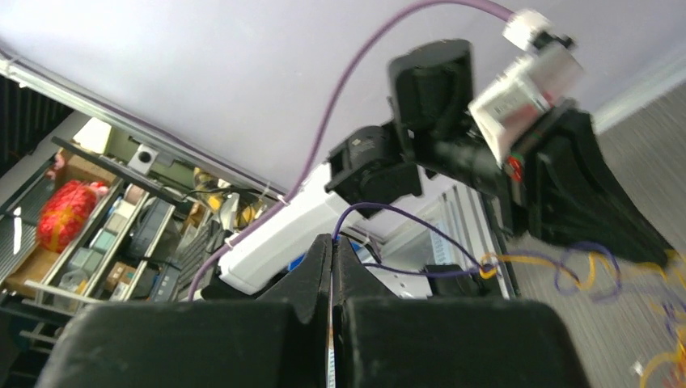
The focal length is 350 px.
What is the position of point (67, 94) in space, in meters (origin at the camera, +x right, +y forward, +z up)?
(-0.486, 0.620, 0.185)

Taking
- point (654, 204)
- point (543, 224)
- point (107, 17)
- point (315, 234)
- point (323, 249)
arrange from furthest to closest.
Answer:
point (107, 17) → point (654, 204) → point (315, 234) → point (543, 224) → point (323, 249)

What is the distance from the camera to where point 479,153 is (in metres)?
0.29

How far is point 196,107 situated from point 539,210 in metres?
0.60

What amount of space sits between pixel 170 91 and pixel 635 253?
685mm

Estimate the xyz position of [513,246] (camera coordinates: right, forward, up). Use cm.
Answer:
(28.8, 57.4, -8.0)

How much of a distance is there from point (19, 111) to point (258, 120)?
12.395ft

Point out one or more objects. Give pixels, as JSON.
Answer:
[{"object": "purple cable", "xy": [380, 205]}]

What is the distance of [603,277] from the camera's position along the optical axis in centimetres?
44.2

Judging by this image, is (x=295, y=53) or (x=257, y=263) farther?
(x=295, y=53)

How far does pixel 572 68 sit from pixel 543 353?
0.744ft

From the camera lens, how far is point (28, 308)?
314.5cm

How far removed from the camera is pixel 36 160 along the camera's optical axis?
11.579ft

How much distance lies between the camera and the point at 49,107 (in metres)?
3.46

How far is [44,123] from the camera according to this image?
11.509 feet

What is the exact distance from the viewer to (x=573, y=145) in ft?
0.77

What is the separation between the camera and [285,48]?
1.846ft

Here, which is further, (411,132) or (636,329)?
(636,329)
